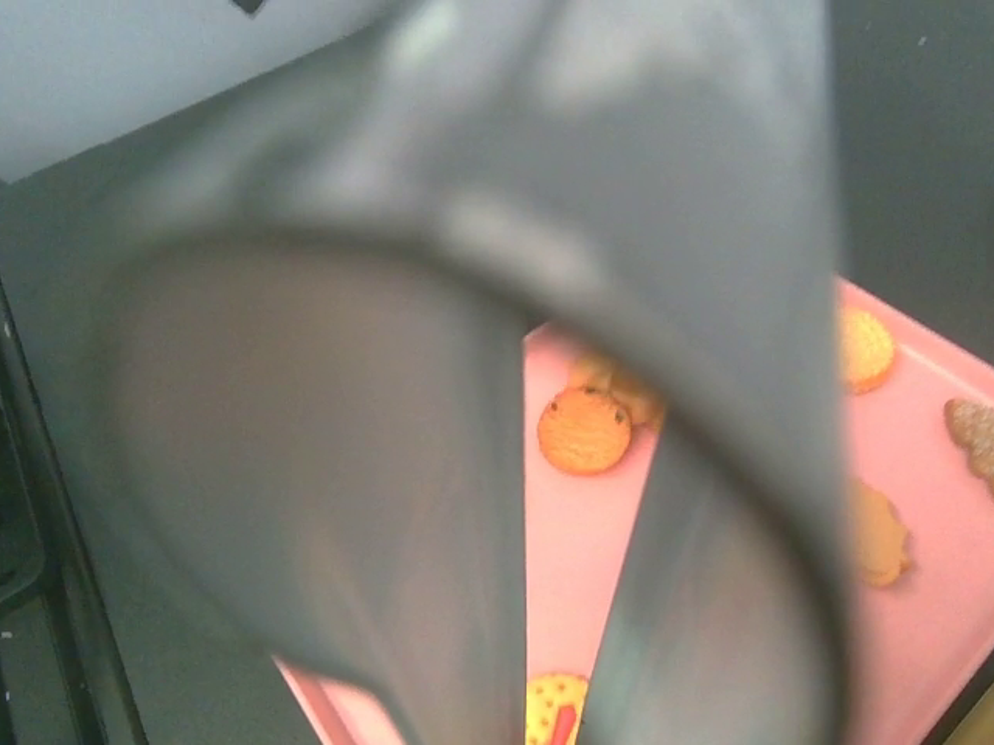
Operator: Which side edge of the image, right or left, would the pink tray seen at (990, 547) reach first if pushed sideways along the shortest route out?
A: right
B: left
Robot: A
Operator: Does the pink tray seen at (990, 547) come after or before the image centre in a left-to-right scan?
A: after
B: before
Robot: A
